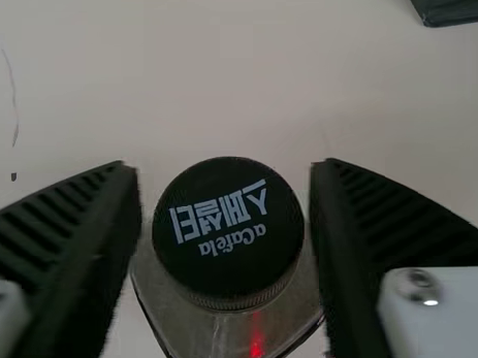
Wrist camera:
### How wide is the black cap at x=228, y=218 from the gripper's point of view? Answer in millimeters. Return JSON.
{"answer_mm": 40}

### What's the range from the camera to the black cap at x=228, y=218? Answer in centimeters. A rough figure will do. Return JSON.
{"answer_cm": 10}

